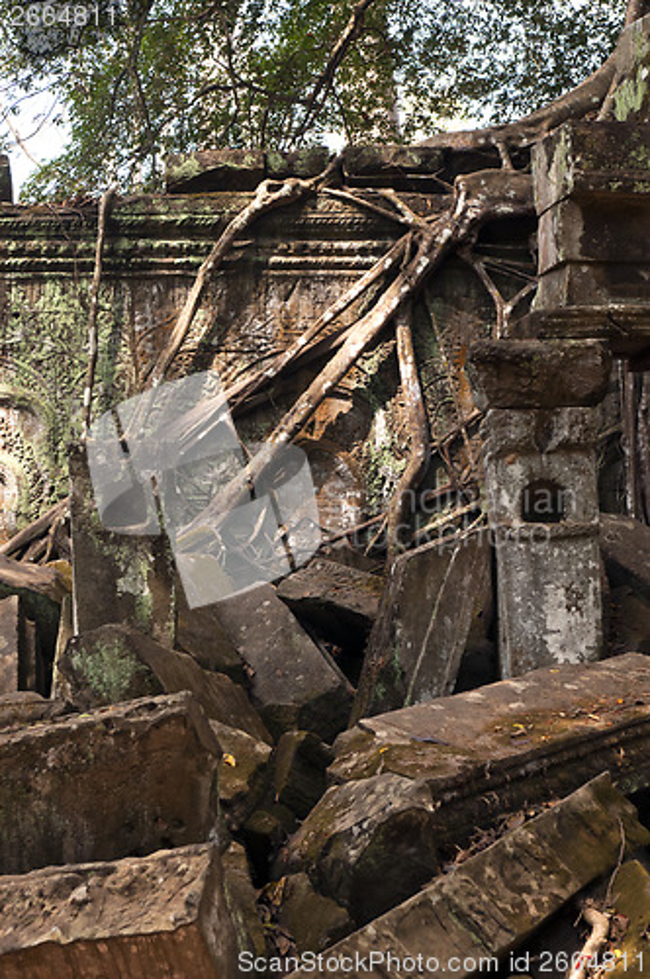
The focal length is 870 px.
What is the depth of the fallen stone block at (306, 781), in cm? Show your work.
Endpoints: (313, 733), (295, 818)
Real size ≈ 30.9 cm
Apparent size = √((313 − 295)² + (818 − 733)²) = 87 px
Depth = focal length × real size / apparent size = 870 × 30.9 / 87 = 309.0 cm
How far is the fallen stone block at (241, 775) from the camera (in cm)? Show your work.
Endpoints: (222, 723), (234, 831)
Real size ≈ 37.6 cm
Apparent size = √((234 − 222)² + (831 − 723)²) = 109 px
Depth = focal length × real size / apparent size = 870 × 37.6 / 109 = 300.1 cm
